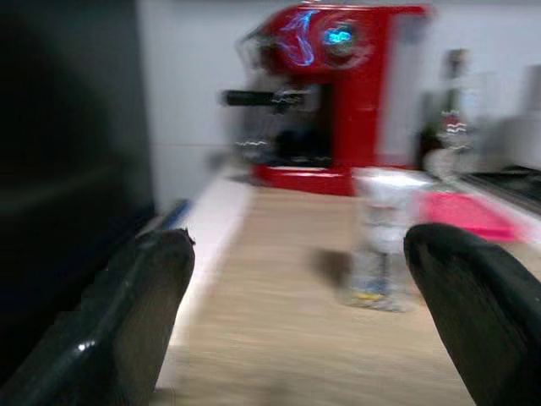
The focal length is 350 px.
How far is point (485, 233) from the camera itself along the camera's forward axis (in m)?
0.24

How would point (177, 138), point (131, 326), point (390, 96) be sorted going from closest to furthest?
point (131, 326), point (390, 96), point (177, 138)

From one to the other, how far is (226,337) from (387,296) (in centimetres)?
12.3

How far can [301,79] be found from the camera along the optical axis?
0.54m

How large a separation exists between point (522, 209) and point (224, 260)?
1.519 ft

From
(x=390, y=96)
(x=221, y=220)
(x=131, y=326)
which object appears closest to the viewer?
(x=131, y=326)

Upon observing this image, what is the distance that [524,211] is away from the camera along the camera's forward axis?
50.4 centimetres

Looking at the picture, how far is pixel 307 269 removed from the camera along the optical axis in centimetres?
31.2

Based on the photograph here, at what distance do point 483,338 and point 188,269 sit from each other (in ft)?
0.24

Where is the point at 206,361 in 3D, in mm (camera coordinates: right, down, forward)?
(-43, 102, 222)

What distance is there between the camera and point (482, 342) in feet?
0.23

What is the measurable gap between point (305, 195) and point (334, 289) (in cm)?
26.7

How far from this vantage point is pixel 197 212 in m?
0.45

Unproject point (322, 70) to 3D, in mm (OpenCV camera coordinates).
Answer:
(73, -199, 508)

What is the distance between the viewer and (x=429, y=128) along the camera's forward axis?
0.62 m

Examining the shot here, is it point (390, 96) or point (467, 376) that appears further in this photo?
point (390, 96)

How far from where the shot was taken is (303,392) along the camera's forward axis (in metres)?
0.21

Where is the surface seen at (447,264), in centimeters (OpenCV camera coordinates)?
(4.0, 1.4, 7.9)

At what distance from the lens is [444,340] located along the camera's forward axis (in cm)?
8.5

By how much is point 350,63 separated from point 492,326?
0.50m

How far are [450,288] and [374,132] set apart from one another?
19.15 inches

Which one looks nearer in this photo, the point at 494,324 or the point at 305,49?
the point at 494,324

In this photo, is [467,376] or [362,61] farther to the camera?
[362,61]
